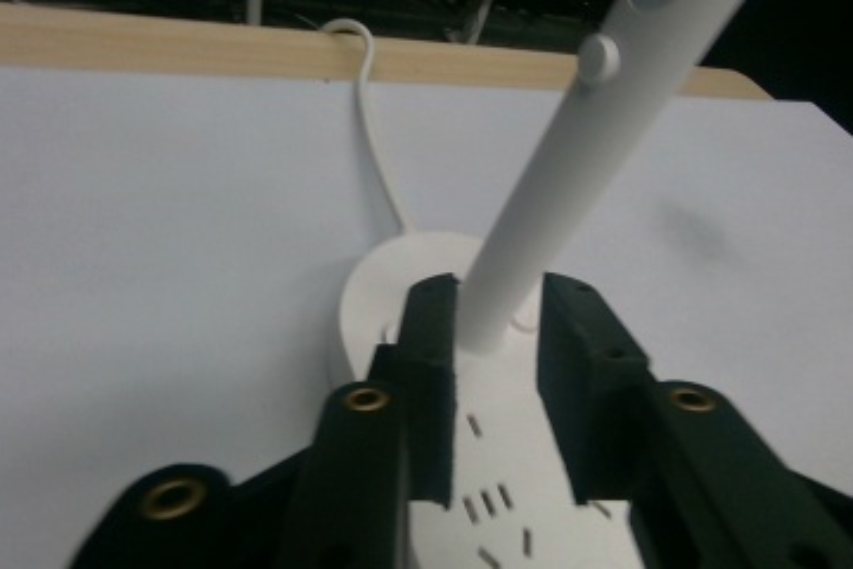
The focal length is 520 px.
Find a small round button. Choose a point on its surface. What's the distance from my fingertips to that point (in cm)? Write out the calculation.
Where the fingertips would meet: pixel (496, 318), depth ≈ 11.4 cm
Small round button: pixel (598, 53), depth ≈ 11.1 cm
Ahead = object depth - fingertip depth = 11.1 - 11.4 = -0.3 cm
Right of the fingertips ≈ 2.2 cm
Down from the fingertips ≈ -5.7 cm
Distance = √(ahead² + right² + down²) = √((-0.3)² + 2.2² + (-5.7)²) = 6.1 cm
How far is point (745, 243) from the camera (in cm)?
36.6
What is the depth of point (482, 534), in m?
0.15
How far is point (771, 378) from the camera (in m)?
0.29
